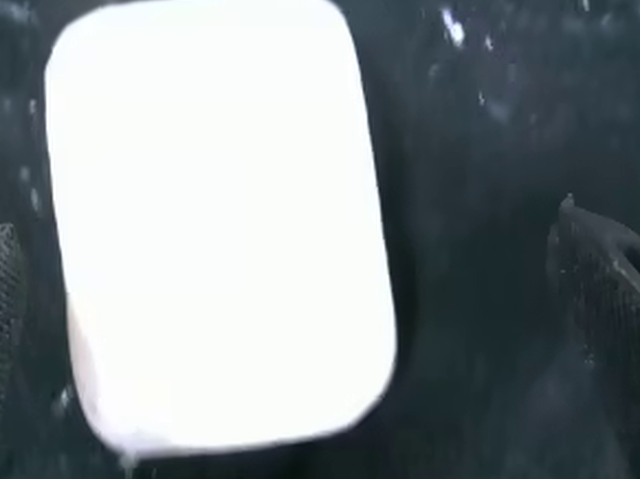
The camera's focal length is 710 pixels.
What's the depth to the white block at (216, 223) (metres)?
0.132
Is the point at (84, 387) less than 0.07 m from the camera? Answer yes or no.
No.
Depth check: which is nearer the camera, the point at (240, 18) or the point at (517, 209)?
point at (240, 18)
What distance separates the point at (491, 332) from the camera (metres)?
0.158
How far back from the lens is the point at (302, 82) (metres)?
0.138
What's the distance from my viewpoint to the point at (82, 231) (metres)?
0.128
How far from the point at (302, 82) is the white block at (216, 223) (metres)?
0.032
